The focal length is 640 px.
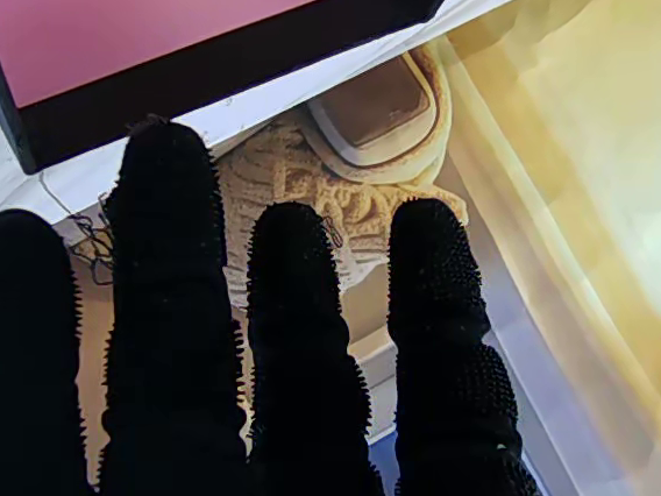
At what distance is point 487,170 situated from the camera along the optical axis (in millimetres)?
556

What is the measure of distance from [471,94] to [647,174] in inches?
6.62

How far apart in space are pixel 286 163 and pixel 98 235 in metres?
0.170

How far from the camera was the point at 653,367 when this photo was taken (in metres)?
0.533

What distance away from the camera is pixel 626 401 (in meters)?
0.526

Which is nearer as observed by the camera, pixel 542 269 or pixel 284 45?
pixel 284 45

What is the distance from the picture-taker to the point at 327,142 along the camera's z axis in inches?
21.84

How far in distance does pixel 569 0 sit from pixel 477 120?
0.486ft

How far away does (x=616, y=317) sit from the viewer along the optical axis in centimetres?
53.9

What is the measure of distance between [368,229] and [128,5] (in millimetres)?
390

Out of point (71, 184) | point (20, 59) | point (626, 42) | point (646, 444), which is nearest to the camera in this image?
point (20, 59)

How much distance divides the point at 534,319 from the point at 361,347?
0.483 feet

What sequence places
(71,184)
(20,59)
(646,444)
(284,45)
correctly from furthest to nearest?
(646,444) → (71,184) → (284,45) → (20,59)

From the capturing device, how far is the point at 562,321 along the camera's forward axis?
1.758 feet

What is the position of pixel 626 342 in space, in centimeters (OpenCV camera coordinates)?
(24.7, 7.9, 53.5)

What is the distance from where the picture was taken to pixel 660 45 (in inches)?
23.05

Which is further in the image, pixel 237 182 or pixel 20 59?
pixel 237 182

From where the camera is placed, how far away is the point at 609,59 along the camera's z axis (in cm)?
58.0

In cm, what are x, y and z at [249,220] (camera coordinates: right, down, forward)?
(-6.9, -2.3, 54.2)

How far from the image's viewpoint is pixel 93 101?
0.518ft

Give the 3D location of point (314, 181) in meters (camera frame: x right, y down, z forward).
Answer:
(-0.014, -0.058, 0.552)

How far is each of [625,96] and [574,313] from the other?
204mm
